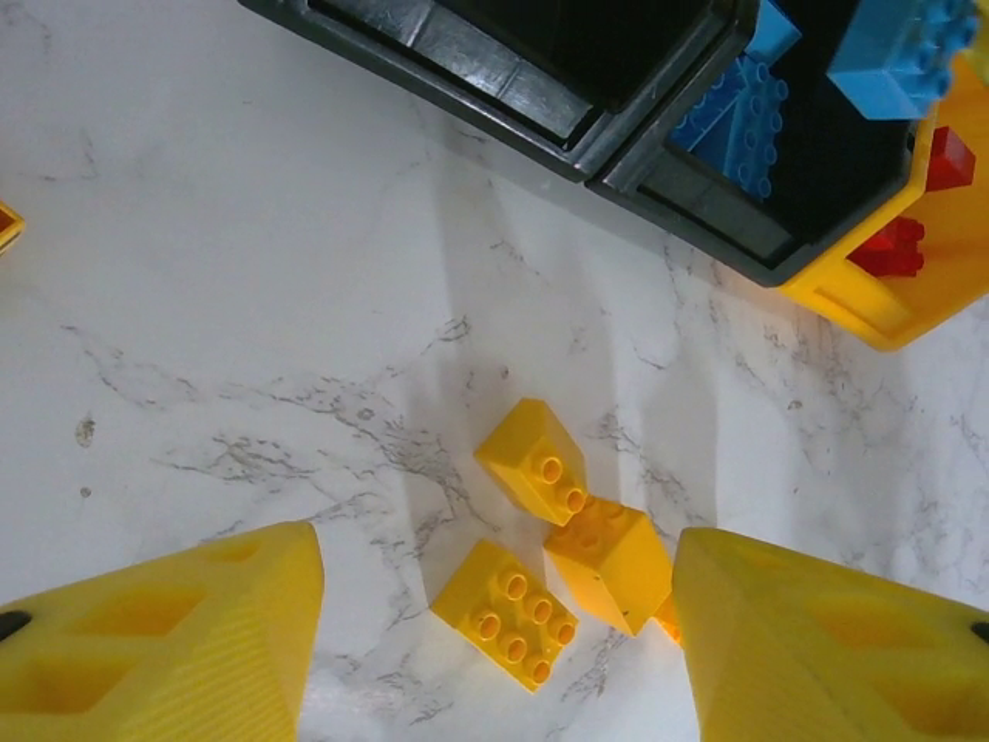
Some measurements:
Q1. If this image were rotated a full 360 degrees, on which side of the yellow lego @ (492, 602) would the blue brick @ (739, 146) be, right or left?
A1. right

Q2. To focus on the blue brick @ (739, 146) instead of the blue lego @ (890, 65), should a photographer set the lens nearer or farther?
A2. farther

Q3. Which way should the camera turn, right or left, for the blue brick @ (739, 146) to leave the frame before whatever is at the centre of the current view does?
A3. left

Q4. If the yellow lego @ (492, 602) were knocked directly away from the blue lego @ (890, 65), would it slide toward the right or left edge of the picture?
A4. left

Q5. Should the photographer's focus distance for the blue brick @ (739, 146) be set nearer or farther compared with that for the blue lego @ (890, 65)?
A5. farther

Q6. In image terms, which way, left or right, should the gripper shift to go from the studded yellow brick @ (530, 455) over to the blue lego @ (890, 65)?
A6. right

